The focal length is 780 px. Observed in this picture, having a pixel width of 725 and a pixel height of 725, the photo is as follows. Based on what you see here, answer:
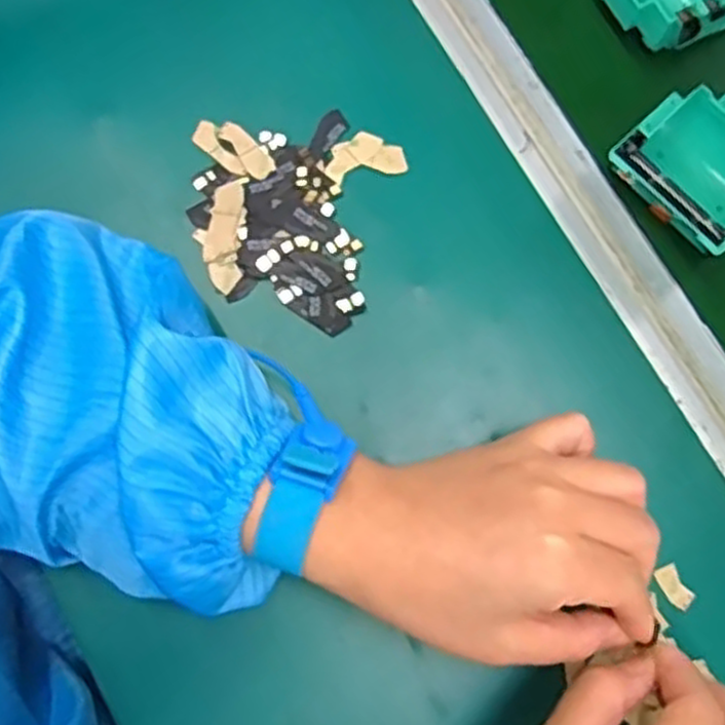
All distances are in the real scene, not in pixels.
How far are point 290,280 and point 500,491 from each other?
0.507ft

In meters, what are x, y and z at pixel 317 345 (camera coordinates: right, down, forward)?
(-0.022, -0.009, 0.389)

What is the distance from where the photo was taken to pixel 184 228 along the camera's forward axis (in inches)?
15.54

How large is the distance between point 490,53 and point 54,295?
0.262m

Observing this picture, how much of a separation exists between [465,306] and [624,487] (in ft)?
0.412

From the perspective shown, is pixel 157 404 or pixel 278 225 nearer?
pixel 157 404

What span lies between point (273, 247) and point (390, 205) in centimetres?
6.4

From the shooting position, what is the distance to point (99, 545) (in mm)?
324

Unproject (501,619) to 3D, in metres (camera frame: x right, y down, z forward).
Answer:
(0.051, 0.093, 0.284)

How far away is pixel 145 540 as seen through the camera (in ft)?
0.989

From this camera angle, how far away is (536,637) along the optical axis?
304mm

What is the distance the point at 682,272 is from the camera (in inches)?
16.04

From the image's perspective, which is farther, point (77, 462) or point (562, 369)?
point (562, 369)

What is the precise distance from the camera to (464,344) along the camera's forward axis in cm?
39.3

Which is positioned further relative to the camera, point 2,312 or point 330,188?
point 330,188

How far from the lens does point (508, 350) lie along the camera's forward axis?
393 mm

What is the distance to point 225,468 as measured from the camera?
0.983 feet

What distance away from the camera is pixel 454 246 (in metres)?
0.397

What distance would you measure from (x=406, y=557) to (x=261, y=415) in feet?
0.264

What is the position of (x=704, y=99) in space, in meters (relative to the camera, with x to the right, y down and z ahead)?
(0.175, -0.135, 0.391)

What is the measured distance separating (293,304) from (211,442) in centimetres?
10.8
